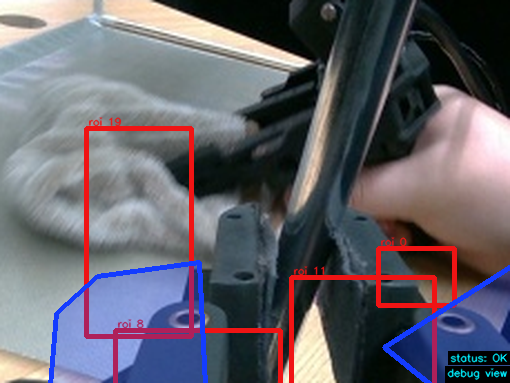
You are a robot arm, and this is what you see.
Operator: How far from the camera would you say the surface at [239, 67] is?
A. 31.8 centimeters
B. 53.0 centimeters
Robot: B. 53.0 centimeters
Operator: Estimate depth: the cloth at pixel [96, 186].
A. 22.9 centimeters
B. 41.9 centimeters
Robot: A. 22.9 centimeters
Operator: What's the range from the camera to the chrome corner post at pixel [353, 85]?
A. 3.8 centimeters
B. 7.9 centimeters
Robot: B. 7.9 centimeters
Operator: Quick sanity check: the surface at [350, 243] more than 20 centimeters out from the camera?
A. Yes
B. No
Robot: B. No
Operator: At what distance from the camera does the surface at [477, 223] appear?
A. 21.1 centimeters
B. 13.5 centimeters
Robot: A. 21.1 centimeters
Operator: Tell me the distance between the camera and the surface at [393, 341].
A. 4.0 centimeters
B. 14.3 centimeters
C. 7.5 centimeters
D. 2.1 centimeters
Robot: C. 7.5 centimeters
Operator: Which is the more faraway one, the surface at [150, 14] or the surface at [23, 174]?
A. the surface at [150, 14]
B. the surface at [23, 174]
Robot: A. the surface at [150, 14]
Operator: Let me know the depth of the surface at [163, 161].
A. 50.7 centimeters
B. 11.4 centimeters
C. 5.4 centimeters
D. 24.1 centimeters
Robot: D. 24.1 centimeters
